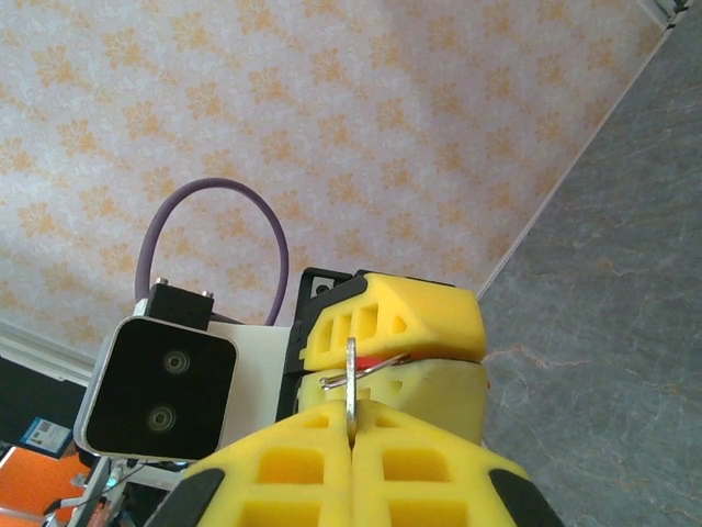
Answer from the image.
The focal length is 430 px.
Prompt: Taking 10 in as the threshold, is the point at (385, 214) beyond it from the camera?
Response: yes

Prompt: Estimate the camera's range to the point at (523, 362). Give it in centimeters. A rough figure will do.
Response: 57 cm

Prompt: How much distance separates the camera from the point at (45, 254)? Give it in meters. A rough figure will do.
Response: 0.65 m

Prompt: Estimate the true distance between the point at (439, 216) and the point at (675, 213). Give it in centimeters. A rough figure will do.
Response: 35 cm

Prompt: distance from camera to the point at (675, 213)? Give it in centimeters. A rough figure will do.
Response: 49 cm

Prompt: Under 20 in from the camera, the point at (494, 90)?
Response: no

